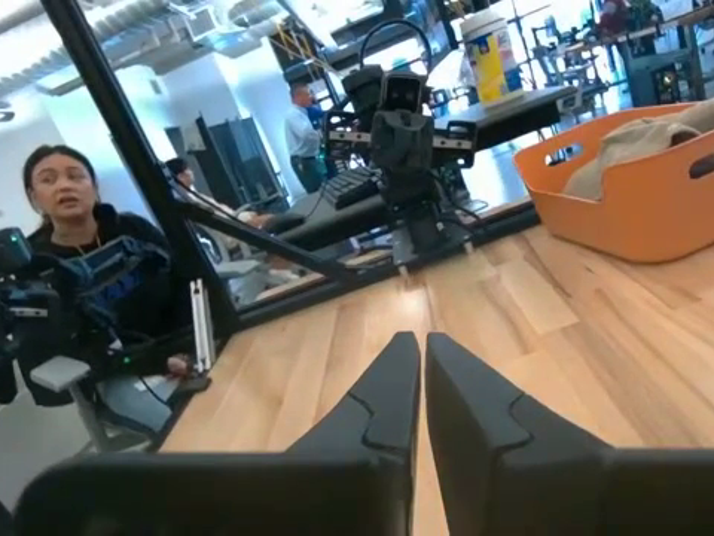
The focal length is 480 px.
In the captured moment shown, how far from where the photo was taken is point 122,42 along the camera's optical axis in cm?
472.0

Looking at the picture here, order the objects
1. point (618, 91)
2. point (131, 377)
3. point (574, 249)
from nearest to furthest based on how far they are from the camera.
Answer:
point (574, 249) < point (131, 377) < point (618, 91)

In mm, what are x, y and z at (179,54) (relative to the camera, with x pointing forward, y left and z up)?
(4808, 1747, 2103)

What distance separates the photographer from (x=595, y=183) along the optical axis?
1.838 feet

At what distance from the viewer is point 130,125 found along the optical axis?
0.718m

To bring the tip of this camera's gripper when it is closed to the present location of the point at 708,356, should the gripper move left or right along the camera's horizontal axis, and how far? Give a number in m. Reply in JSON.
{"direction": "right", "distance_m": 0.245}

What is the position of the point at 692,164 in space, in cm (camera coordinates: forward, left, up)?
(44.0, -31.7, 9.8)

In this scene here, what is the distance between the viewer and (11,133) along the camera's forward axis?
14.291ft

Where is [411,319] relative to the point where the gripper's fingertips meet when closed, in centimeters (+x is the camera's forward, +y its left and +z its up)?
(49.5, -5.4, -4.5)

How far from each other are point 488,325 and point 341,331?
0.708 feet

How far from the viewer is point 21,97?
4392 millimetres

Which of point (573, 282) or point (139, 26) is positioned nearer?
point (573, 282)

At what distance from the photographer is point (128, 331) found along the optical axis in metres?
0.889

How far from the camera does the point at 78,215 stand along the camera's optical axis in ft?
4.497

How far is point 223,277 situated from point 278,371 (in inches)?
10.25

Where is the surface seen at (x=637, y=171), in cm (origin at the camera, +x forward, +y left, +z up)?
(44.6, -26.7, 9.1)

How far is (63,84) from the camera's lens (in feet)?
14.952

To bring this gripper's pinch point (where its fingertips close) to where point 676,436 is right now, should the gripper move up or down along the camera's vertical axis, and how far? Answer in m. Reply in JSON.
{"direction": "down", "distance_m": 0.086}

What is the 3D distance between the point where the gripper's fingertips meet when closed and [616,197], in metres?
0.447

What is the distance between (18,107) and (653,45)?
5883 mm

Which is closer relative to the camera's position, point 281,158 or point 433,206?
point 433,206

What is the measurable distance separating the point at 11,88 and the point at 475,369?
216.99 inches

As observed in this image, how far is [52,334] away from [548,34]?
5073 millimetres

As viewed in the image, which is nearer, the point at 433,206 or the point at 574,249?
the point at 574,249

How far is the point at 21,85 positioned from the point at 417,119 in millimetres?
5112

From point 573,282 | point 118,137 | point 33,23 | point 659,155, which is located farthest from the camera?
point 33,23

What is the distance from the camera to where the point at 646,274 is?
479 mm
